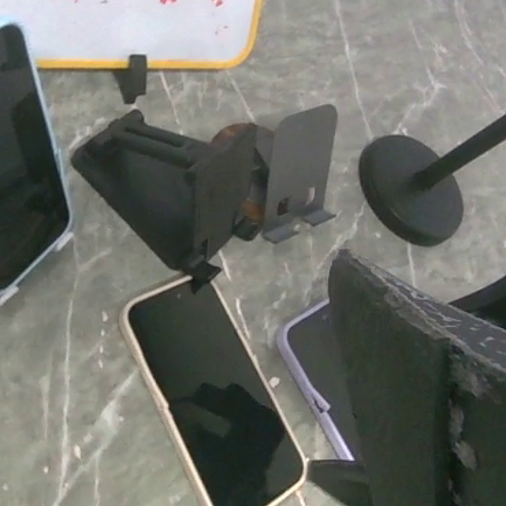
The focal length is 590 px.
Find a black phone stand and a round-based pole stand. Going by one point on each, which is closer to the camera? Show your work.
Black phone stand: at (133, 166), depth: about 44.0 cm
Round-based pole stand: at (419, 209), depth: about 53.4 cm
Compare the depths: 44.0 < 53.4
Answer: black phone stand
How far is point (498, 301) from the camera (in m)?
0.286
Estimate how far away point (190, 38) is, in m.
0.477
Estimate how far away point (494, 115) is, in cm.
68.8
